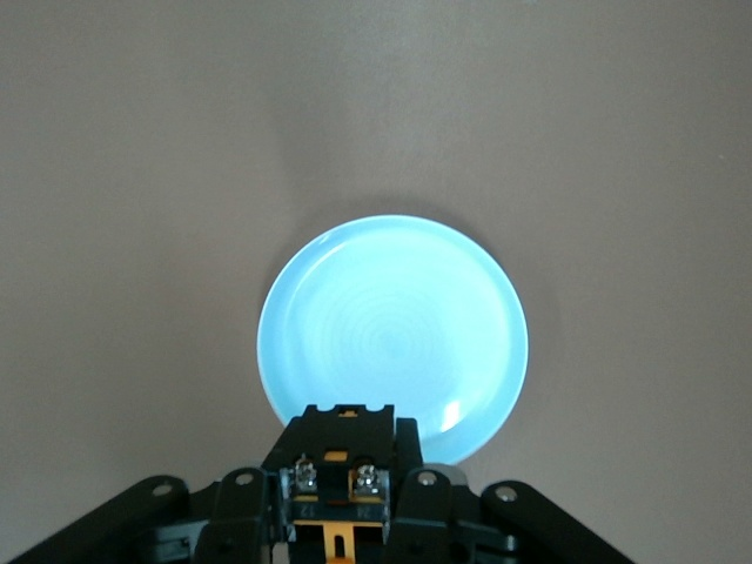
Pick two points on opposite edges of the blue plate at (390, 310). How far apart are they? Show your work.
Physical size ≈ 18.4 cm
Edges: (266, 298), (525, 366)
Apparent size = √((525 − 266)² + (366 − 298)²) = 268 px
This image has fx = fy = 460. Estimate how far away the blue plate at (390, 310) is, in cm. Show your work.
Distance from the camera = focal length × physical size ÷ apparent size = 460 × 18.4 ÷ 268 = 31.6 cm
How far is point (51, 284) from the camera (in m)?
0.332
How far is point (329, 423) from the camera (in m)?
0.138
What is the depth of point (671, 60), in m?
0.295
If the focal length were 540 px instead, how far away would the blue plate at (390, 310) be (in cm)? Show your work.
Distance from the camera = focal length × physical size ÷ apparent size = 540 × 18.4 ÷ 268 = 37.1 cm
